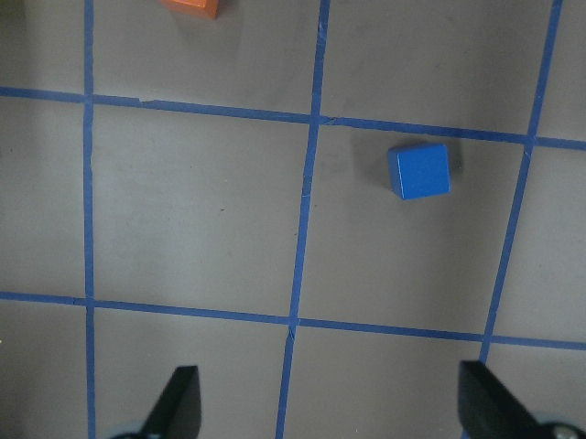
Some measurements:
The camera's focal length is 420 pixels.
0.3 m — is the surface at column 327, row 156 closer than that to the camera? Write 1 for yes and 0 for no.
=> 0
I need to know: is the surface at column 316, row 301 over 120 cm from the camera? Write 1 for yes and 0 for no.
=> 0
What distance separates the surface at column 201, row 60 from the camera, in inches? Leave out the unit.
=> 17.7
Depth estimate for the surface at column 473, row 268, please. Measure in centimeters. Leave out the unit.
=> 49.9
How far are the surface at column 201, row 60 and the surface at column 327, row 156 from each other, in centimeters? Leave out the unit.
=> 16.8
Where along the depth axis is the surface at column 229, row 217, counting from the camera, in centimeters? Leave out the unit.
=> 48.6
